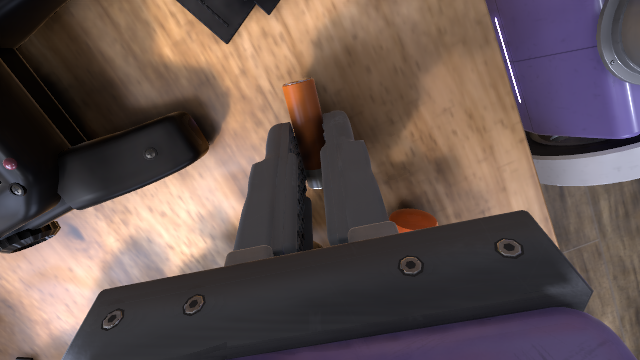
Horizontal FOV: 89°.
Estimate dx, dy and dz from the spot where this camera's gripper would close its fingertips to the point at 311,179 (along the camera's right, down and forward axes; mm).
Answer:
(-1, 17, -3)

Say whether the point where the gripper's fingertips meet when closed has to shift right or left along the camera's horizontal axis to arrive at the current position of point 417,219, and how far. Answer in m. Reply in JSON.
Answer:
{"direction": "right", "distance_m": 0.051}

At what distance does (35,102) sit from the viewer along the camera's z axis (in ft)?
0.459

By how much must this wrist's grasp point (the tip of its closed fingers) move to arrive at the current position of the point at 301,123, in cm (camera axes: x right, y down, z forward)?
(-0.5, -0.7, -1.3)

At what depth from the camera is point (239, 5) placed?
14.5 cm

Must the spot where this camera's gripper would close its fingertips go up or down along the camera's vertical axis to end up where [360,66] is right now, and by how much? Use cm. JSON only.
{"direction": "up", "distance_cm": 3.7}

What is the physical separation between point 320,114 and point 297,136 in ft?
0.046

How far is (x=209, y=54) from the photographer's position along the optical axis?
154 millimetres

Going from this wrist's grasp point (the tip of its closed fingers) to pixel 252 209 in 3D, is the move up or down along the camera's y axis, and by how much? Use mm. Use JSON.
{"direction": "down", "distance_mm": 26}

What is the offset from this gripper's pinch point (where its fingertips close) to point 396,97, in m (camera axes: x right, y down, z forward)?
(0.041, -0.023, 0.007)

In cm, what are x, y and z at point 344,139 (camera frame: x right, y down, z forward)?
(0.9, -1.5, 12.1)

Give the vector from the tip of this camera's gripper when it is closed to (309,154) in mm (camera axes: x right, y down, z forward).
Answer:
(-2, 6, -8)

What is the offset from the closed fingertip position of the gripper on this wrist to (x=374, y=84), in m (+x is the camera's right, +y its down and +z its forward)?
(0.030, -0.029, 0.005)

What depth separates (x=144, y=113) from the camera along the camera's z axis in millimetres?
164

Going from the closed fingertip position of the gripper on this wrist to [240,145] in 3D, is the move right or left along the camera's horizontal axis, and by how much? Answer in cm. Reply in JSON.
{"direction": "left", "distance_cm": 3.8}

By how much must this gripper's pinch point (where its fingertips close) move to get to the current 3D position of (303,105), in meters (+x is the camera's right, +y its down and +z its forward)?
(-0.004, -0.014, -0.016)

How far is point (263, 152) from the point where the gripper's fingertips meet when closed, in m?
0.032

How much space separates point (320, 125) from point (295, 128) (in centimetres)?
1.1

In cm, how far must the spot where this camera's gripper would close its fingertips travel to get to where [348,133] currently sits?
3.0

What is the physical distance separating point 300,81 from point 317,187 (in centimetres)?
4.7
